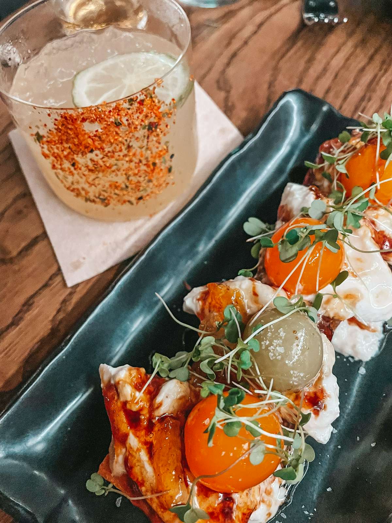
Give an estimate of the overall length of the lime slice in drink. I need it in cm.
=> About 5.2 centimetres.
Is the white cocktail napkin near <119, 237> or the lime slice in drink the nearer one?
=> The lime slice in drink.
Could you tell me whether the white cocktail napkin near <119, 237> would fit into a gap 8 centimetres wide? (yes/no)
=> No.
